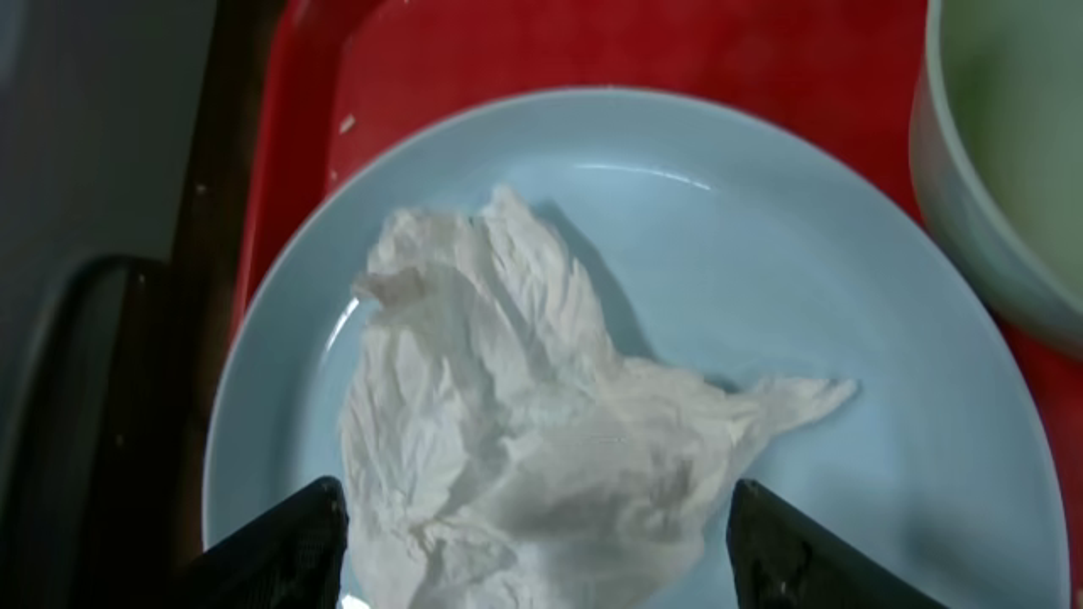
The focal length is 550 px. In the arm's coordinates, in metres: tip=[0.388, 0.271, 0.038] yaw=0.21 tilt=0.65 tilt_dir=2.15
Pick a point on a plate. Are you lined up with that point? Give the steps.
Plate: pixel (765, 271)
Going straight down, the gripper lands at: (573, 479)
Gap right in the picture ≈ 0.044 m
Gap up in the picture ≈ 0.048 m
Picture right, in the arm's axes = (cos(yaw), sin(yaw)) = (cos(0.21), sin(0.21)) = (0.978, 0.208)
Picture up, in the arm's axes = (-sin(yaw), cos(yaw)) = (-0.208, 0.978)
Move = gap right × picture right + gap up × picture up = 0.044 × (0.978, 0.208) + 0.048 × (-0.208, 0.978) = (0.033, 0.056) m
New position = tip + move = (0.388, 0.271) + (0.033, 0.056) = (0.421, 0.327) m
Distance to move = √(0.033² + 0.056²) = 0.065 m
Lined up (within 0.02 m)? 0.065 ≥ 0.02, so no
